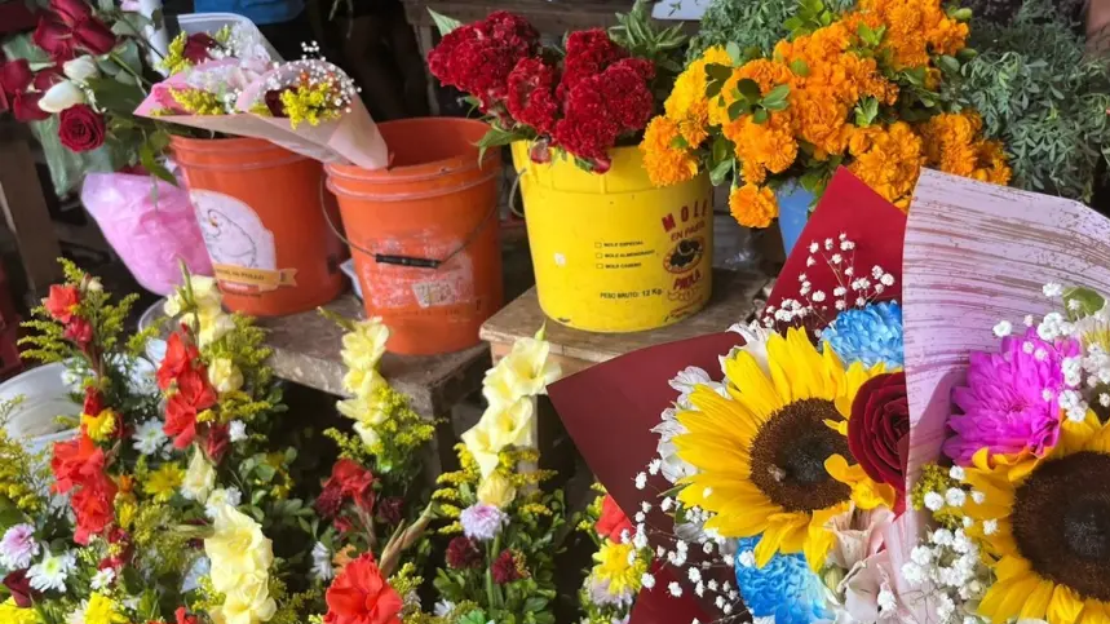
Tell me if the yellow plastic bucket near 617,243 is wider than 0.2 m. Format: JSON
=> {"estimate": true}
Given the red celosia bunch near 551,87 and the pink plastic wrap near 147,228, return the one closer to the camera. Format: JSON
=> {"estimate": "red celosia bunch"}
What distance is the yellow plastic bucket near 617,243 from the camera at, in m? No need to be exact. Format: JSON
=> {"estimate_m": 2.1}
What's the span of the orange plastic bucket near 425,233 along its longest direction, in m? No need to be exact. Format: JSON
=> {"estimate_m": 0.4}
